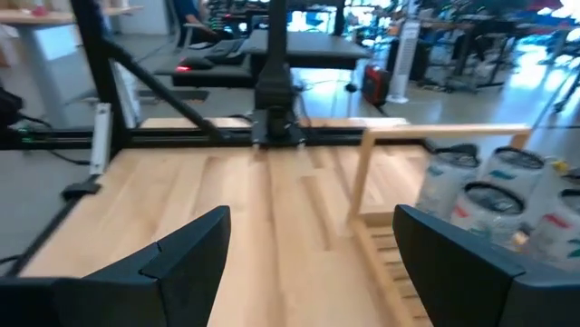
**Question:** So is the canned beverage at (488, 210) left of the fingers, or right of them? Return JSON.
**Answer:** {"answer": "right"}

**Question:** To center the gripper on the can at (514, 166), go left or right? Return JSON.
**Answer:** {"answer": "right"}

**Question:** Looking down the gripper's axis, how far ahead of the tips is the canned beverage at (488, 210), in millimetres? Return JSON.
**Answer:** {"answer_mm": 146}

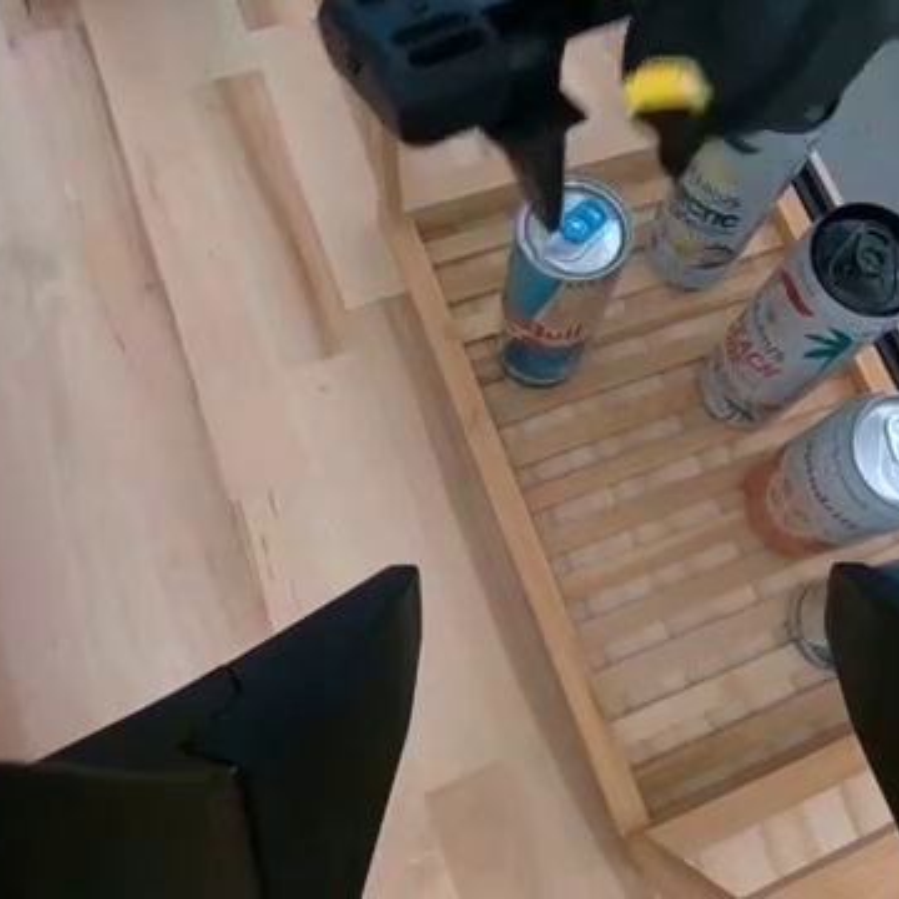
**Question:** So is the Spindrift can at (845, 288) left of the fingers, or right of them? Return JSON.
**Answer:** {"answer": "right"}

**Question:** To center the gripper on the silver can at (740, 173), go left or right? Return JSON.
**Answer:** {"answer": "right"}

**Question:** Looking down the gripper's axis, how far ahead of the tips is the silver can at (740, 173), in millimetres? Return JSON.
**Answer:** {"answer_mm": 318}

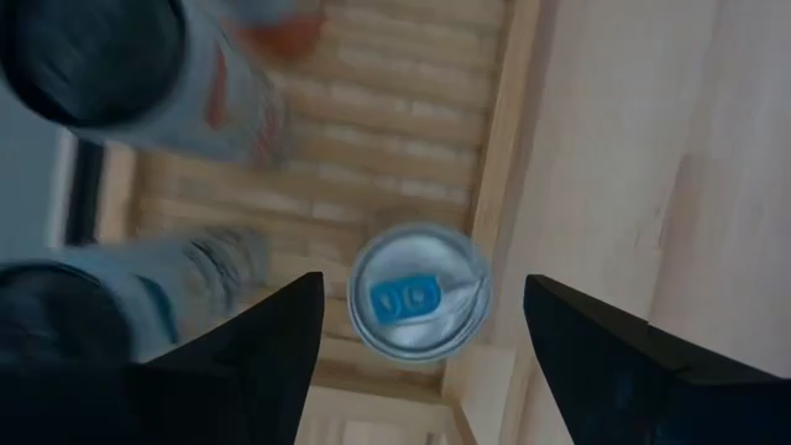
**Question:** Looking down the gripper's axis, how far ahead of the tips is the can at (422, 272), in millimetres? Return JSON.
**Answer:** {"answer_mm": 31}

